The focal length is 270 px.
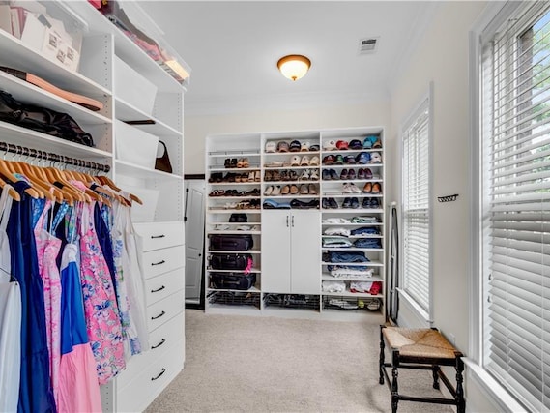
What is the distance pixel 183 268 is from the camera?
2.17m

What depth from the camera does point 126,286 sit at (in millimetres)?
1491

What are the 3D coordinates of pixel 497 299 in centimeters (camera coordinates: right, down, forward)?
(111, 46, 131)

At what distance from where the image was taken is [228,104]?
378cm

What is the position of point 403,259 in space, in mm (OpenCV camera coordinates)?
(1369, 564, 2840)

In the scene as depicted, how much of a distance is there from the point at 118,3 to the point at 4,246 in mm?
1455

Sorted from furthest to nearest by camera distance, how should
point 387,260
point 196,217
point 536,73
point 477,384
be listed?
point 196,217 > point 387,260 > point 477,384 > point 536,73

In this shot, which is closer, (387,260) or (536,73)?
(536,73)

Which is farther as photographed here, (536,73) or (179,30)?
(179,30)

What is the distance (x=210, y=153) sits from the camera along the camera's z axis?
369cm

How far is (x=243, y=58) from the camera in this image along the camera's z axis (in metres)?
2.73

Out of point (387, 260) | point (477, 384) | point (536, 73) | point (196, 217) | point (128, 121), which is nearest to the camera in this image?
point (536, 73)

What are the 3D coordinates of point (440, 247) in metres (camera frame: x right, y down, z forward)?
(1.16, 0.29, 1.87)

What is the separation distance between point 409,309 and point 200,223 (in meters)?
2.76

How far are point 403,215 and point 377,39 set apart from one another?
173 cm

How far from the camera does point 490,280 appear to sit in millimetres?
1360

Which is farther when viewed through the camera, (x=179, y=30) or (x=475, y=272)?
(x=179, y=30)

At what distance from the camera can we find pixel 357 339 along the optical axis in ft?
8.82

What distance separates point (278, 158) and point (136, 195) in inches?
82.7

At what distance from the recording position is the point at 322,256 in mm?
3330

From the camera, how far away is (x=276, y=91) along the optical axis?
348cm

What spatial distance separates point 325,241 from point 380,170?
3.62 ft

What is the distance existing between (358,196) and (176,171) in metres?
2.07
